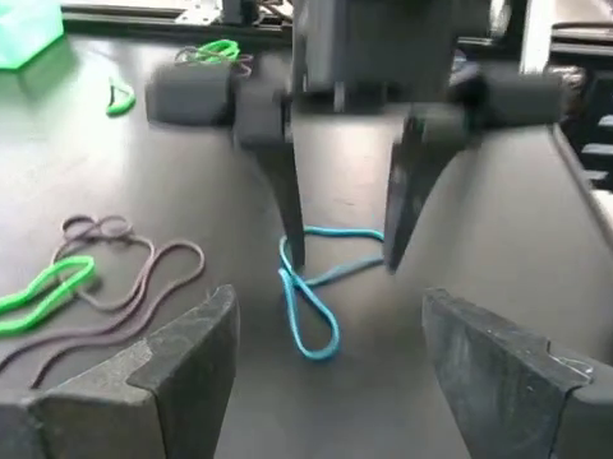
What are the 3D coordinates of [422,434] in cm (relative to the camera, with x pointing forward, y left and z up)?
(20.3, -5.7, -10.1)

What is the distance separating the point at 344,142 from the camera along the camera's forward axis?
393 mm

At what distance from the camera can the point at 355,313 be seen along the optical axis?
252 millimetres

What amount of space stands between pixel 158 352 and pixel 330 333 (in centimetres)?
18.0

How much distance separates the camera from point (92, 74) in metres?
0.485

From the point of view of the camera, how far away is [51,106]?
42.7cm

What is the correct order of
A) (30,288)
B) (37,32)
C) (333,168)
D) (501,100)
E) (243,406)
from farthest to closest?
1. (37,32)
2. (333,168)
3. (30,288)
4. (243,406)
5. (501,100)

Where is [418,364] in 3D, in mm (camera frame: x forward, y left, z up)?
(229, -62, -75)

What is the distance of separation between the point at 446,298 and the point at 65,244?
0.894ft

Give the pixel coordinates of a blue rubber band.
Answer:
(308, 295)

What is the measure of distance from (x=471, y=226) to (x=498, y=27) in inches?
14.59

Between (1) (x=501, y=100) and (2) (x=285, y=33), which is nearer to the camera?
(1) (x=501, y=100)

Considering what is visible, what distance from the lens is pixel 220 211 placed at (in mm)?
314

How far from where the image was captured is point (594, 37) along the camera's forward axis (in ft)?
1.856

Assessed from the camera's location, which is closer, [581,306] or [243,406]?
[243,406]

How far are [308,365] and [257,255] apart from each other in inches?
3.42

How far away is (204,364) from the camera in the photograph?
7.7cm

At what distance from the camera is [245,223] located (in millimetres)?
304
